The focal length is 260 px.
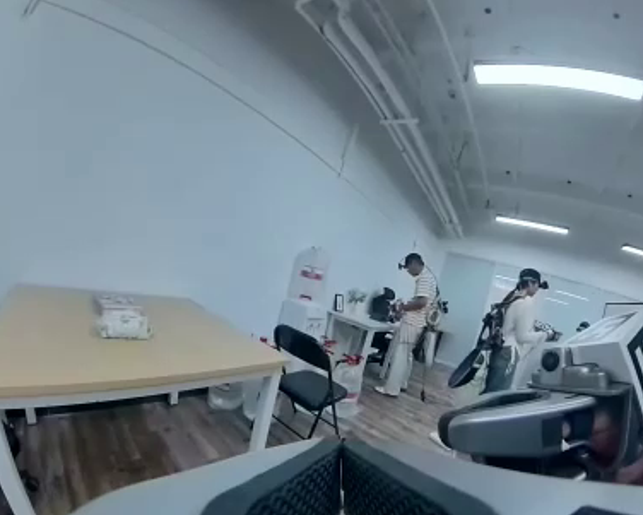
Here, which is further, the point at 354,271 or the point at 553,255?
the point at 553,255

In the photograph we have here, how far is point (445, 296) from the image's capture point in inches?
208.10

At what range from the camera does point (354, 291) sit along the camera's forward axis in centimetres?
327.5

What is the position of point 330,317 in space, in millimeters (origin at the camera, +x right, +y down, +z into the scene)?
(106, 688, 2916)

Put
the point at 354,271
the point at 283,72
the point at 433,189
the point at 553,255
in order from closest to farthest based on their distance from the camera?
the point at 283,72 < the point at 354,271 < the point at 433,189 < the point at 553,255

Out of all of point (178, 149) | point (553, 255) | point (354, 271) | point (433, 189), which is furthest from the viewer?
point (553, 255)

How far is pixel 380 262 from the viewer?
12.223 feet

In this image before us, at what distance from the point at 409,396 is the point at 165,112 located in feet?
11.463

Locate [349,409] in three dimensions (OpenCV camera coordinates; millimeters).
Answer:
(233, 1295, 1942)

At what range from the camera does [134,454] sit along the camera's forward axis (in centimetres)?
92.3

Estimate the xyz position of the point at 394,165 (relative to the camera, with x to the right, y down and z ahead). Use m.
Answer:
(1.022, -1.354, 3.641)

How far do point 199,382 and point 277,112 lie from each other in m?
2.055

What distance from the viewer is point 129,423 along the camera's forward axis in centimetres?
113.1

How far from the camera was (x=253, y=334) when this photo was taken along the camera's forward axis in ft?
6.871

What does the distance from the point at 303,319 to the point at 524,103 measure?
378.6 centimetres

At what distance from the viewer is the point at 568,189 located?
141.48 inches

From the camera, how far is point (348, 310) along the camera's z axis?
318.0cm

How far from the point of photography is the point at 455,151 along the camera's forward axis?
3.942 meters

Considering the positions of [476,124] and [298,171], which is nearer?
[298,171]

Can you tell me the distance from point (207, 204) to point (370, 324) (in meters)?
2.007

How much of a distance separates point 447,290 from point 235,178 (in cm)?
501.6

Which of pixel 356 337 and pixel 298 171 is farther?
pixel 356 337

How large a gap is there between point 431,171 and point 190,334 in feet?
10.944
